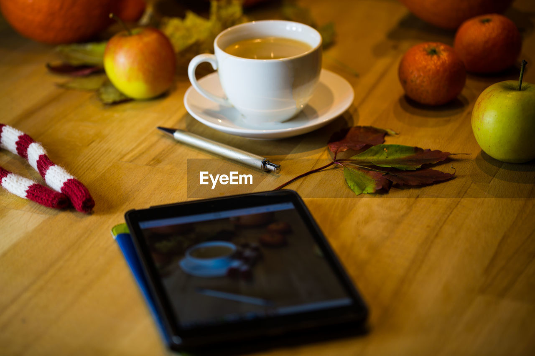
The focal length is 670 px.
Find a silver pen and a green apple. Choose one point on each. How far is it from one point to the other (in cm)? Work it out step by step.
Silver pen: pixel (223, 150), depth: about 58.1 cm
Green apple: pixel (140, 62), depth: about 64.6 cm
Gap across the image: about 12.0 cm
Depth gap = 64.6 - 58.1 = 6.5 cm
Total distance = sqrt(gap across the image^2 + depth gap^2) = sqrt(12.0^2 + 6.5^2) = 13.6 cm
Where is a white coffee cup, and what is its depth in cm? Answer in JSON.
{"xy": [263, 75], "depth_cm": 56.0}
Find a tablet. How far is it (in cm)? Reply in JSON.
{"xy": [240, 271], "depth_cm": 45.6}
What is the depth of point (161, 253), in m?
0.466
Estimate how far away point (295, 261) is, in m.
0.459
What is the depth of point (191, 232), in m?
0.482
